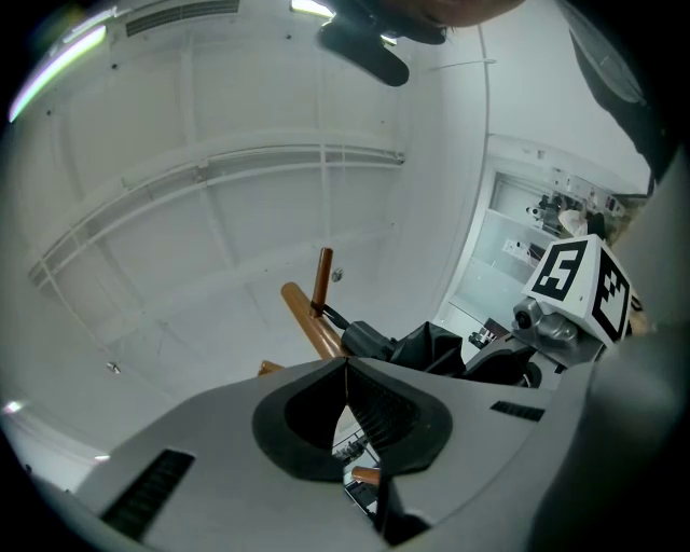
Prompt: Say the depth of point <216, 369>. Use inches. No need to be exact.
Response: 88 in.

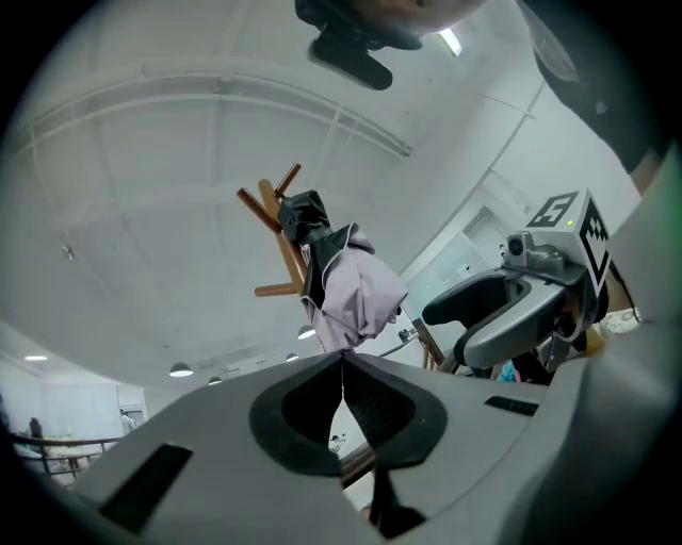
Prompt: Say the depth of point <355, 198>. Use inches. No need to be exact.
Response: 113 in.

